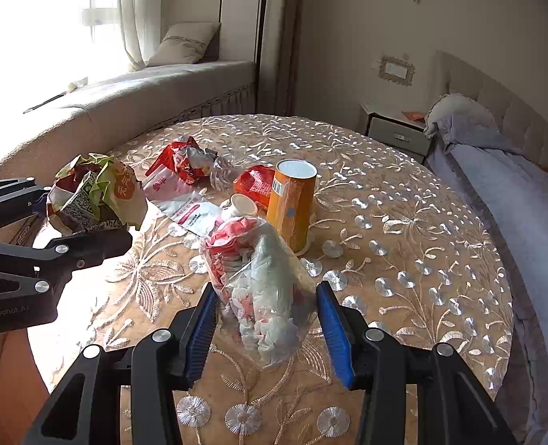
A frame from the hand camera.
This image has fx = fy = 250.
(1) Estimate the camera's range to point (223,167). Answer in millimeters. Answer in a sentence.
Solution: Looking through the camera, point (223,167) is about 292 mm away.
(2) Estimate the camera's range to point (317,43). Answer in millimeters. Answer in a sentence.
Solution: Looking through the camera, point (317,43) is about 1403 mm away.
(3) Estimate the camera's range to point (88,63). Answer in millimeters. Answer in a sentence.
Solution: Looking through the camera, point (88,63) is about 791 mm away.
